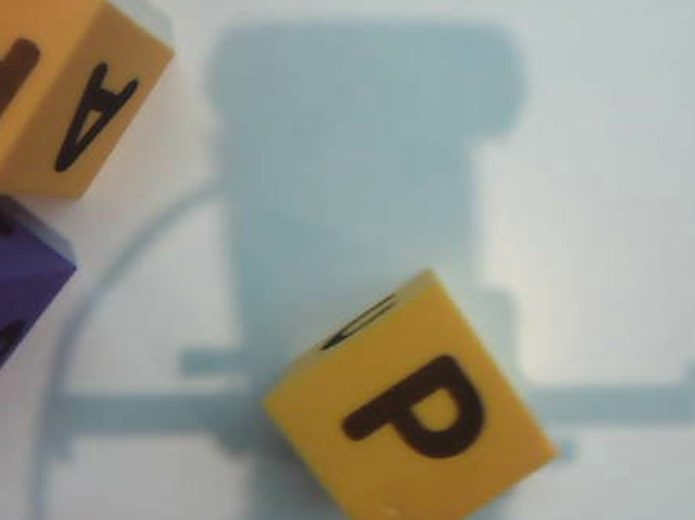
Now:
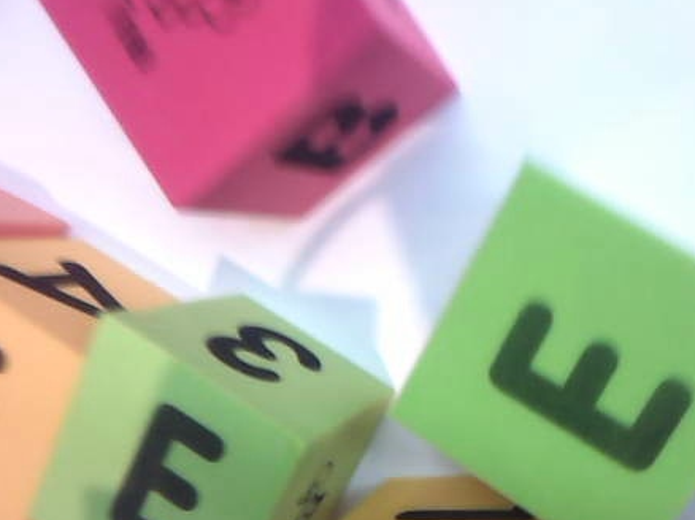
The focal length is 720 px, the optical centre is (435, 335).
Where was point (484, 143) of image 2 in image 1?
out of view
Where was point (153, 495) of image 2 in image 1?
out of view
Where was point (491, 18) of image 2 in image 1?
out of view
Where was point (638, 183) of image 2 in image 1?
out of view
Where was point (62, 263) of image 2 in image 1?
out of view
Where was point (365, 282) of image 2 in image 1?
out of view
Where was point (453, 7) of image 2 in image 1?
out of view
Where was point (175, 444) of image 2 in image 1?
out of view
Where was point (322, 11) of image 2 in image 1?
out of view
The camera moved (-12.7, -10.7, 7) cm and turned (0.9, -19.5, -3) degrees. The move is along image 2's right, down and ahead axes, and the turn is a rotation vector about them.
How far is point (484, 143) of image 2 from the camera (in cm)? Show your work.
Same point in image 1: out of view, so can't triangulate
Depth ≈ 16.6 cm
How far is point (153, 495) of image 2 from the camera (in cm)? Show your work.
Same point in image 1: out of view, so can't triangulate
Depth ≈ 14.6 cm
